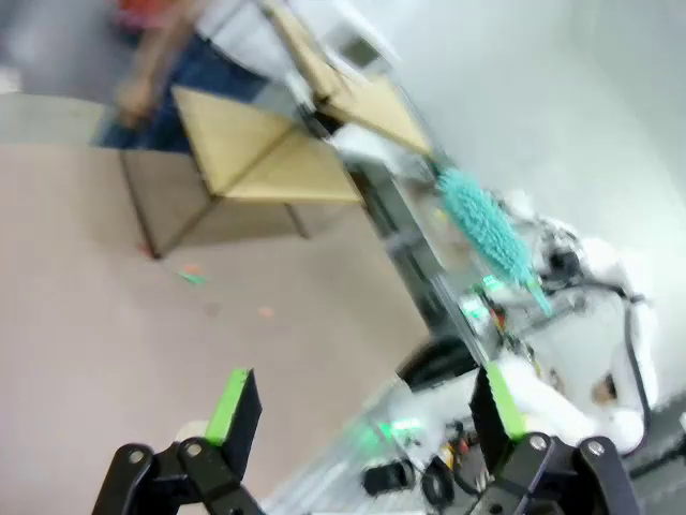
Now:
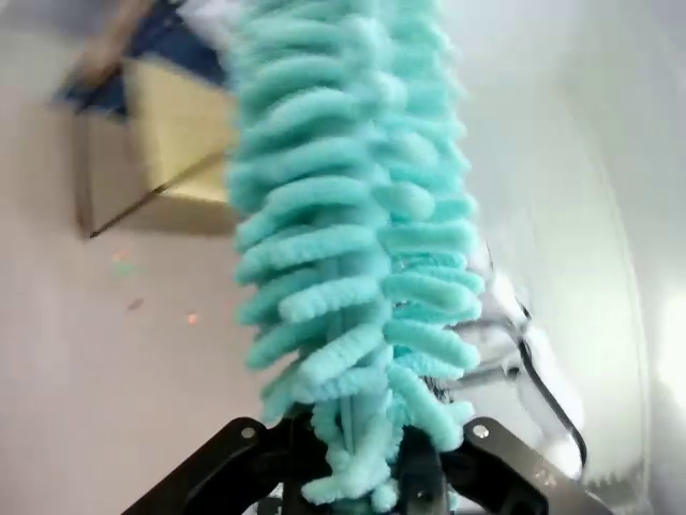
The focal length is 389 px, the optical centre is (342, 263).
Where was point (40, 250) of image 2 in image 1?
[116, 279]
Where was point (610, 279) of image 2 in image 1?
[650, 192]
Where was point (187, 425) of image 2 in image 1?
[284, 407]
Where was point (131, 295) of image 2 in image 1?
[207, 301]
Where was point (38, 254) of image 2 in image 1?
[115, 283]
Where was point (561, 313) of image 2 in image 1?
[613, 239]
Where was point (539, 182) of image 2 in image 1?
[556, 117]
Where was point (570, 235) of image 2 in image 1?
[600, 160]
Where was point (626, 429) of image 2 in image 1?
out of view
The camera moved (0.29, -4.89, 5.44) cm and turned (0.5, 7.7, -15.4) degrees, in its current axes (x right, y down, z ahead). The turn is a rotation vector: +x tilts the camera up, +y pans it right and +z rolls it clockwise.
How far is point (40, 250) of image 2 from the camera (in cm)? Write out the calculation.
Same point in image 1: (116, 279)
Lens distortion: too large to triangulate
Depth by eye ~ 36.3 cm
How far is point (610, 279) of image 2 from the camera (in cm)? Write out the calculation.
Same point in image 1: (650, 192)
Lens distortion: too large to triangulate
Depth by eye ~ 286.2 cm
